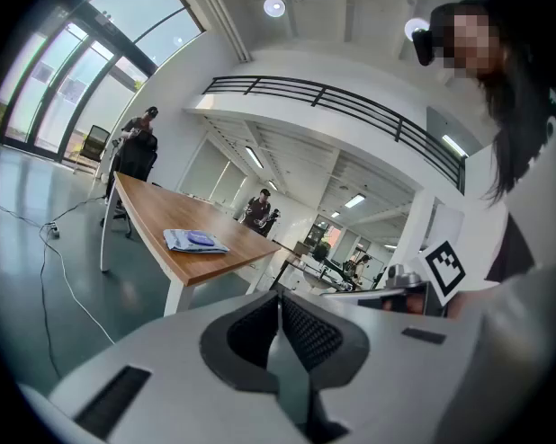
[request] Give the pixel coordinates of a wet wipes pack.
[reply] [196, 241]
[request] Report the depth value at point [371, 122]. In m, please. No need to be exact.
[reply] about 1.6 meters
